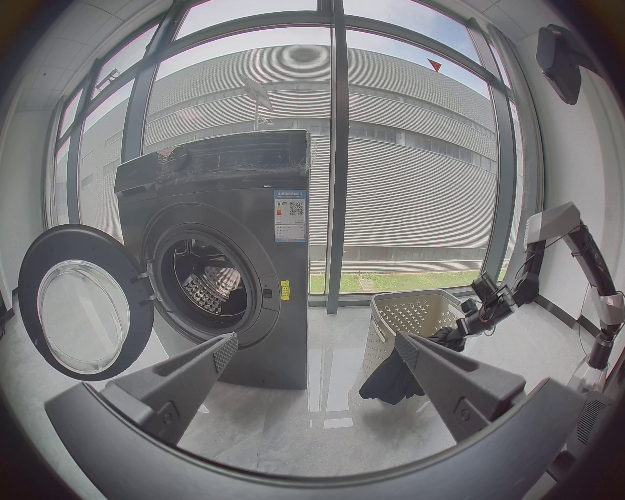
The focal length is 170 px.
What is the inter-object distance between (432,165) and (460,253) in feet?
2.415

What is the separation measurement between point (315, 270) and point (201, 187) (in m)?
0.852

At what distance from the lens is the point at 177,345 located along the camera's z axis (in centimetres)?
47.2

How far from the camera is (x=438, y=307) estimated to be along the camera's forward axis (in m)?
0.618

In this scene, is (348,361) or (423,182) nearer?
(348,361)

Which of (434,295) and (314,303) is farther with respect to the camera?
(314,303)

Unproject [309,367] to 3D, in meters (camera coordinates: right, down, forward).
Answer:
(-0.013, 0.529, 0.667)

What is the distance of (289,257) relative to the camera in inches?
14.77

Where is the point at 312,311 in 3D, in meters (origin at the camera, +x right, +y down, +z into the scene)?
(0.003, 0.406, 1.077)

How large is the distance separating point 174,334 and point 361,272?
1.053m

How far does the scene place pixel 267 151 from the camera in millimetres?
305

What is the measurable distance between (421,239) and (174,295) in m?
1.360

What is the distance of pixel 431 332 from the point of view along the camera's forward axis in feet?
2.099

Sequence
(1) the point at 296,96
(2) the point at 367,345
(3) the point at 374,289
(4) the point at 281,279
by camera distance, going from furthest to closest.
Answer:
(3) the point at 374,289
(1) the point at 296,96
(2) the point at 367,345
(4) the point at 281,279

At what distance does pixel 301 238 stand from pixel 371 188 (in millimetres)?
767

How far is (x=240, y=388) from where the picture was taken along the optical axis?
525 mm

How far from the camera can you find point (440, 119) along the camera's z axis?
0.782m

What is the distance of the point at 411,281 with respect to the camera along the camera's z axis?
1145mm

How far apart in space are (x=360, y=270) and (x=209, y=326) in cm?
92.0

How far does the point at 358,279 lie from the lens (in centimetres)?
112.1

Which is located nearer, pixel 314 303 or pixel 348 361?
pixel 348 361

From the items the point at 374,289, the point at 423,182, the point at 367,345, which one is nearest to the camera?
the point at 367,345

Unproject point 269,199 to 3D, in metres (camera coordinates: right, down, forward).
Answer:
(-0.087, -0.104, 0.336)
